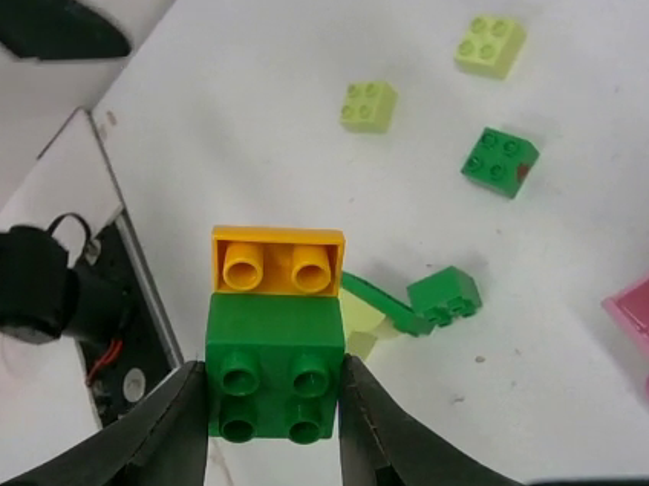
If your gaze crosses the photo side to side and lands on the green brick at column 499, row 161 later than the dark green lego at column 273, row 375, which edge is it heading toward, left or right? Return JSON.
Answer: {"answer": "right"}
Reading the picture as a north-up map, is the dark green lego at column 273, row 375 further south than the green brick at column 499, row 161? Return JSON.
Answer: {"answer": "yes"}
Is it wrong to say the dark green lego at column 273, row 375 isn't to the right of the green brick at column 499, row 161? Return JSON.
Answer: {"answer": "no"}
Is it true that the dark green lego at column 273, row 375 is closer to the camera than the green brick at column 499, row 161? Return JSON.
Answer: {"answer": "yes"}
If they were exactly equal in size, which would fill more of the frame: the green brick at column 499, row 161 or the dark green lego at column 273, row 375? Return JSON.
Answer: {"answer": "the dark green lego"}
